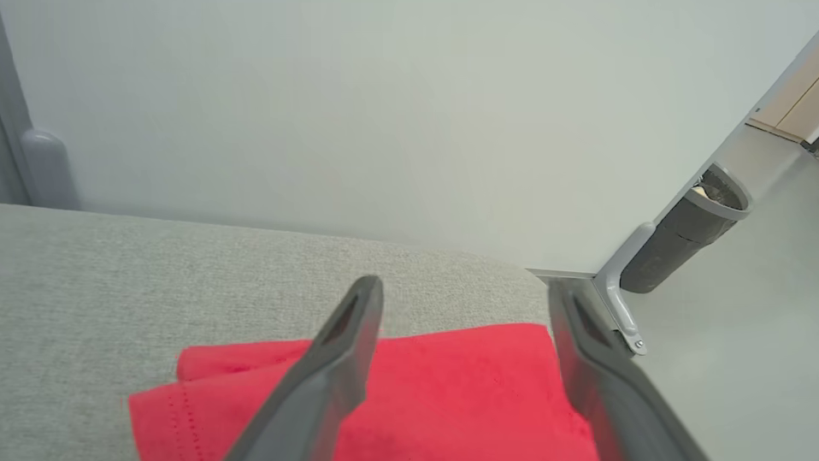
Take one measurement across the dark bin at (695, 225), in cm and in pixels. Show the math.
True size ≈ 36.0 cm
Edges: (635, 292), (736, 181)
Size in pixels = √((736 − 635)² + (292 − 181)²) = 150 px
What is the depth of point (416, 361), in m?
0.225
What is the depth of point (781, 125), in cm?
296.1
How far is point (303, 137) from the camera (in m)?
0.539
